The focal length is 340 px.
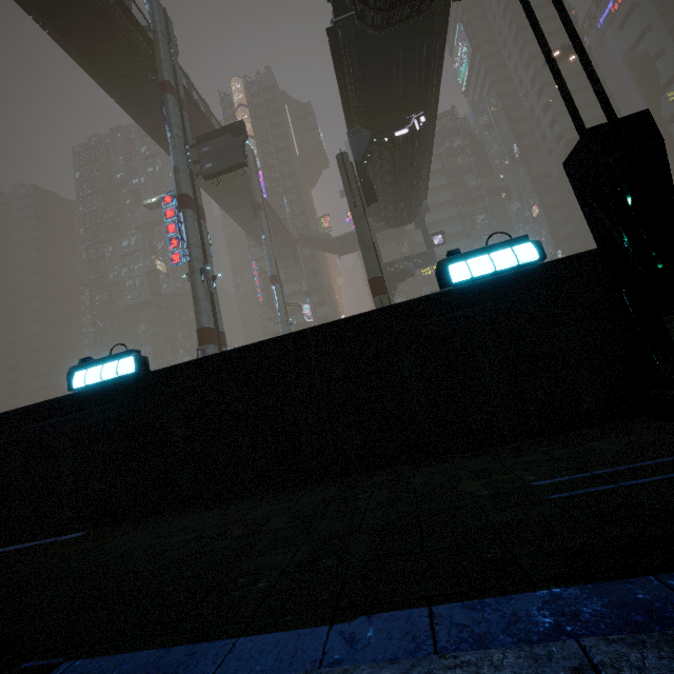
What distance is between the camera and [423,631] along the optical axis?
1.24 metres

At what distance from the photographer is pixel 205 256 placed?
71.2ft

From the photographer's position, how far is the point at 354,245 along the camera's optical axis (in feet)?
186

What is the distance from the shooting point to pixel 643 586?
1.21m

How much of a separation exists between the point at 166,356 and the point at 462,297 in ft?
247

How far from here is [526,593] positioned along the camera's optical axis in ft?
4.33

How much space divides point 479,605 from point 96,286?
301ft

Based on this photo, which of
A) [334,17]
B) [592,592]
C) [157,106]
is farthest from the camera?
[157,106]

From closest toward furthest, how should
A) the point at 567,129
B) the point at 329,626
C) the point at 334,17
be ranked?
the point at 329,626 < the point at 334,17 < the point at 567,129

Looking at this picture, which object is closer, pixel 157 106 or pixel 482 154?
pixel 157 106

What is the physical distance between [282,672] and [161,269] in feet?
253

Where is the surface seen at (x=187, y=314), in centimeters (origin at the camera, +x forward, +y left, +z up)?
(6875, 3040, 462)

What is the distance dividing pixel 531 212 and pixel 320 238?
3587 cm

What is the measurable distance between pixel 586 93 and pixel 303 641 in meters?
77.9

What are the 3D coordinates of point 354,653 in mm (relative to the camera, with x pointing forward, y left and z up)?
(1216, -63, -1142)

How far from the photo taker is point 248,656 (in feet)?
4.37

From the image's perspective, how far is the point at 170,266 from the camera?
67812 millimetres

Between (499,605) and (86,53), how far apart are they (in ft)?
119

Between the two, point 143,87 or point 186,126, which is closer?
point 186,126

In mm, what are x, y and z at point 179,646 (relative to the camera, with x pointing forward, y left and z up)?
(1510, 705, -1385)

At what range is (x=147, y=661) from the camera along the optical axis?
57.1 inches

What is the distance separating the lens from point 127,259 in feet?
230

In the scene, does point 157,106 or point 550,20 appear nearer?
point 157,106
